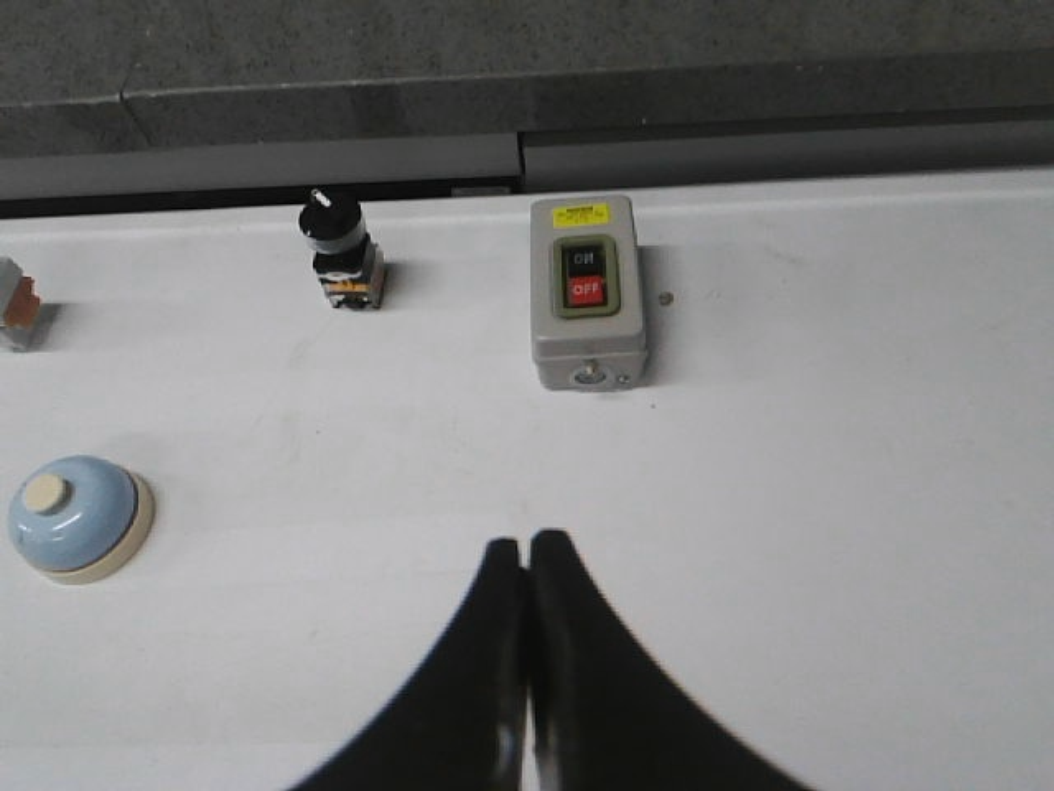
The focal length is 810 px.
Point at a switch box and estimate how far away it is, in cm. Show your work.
Position in the image: (587, 300)
Endpoints: (583, 199), (591, 389)
Span in the image = √((591 - 583)² + (389 - 199)²) = 190 px
Real span ≈ 10.5 cm
Distance = focal length · real span / span in the image = 810 · 10.5 / 190 = 44.8 cm
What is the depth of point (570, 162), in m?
0.514
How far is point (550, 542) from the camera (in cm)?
11.0
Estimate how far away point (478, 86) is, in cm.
44.9
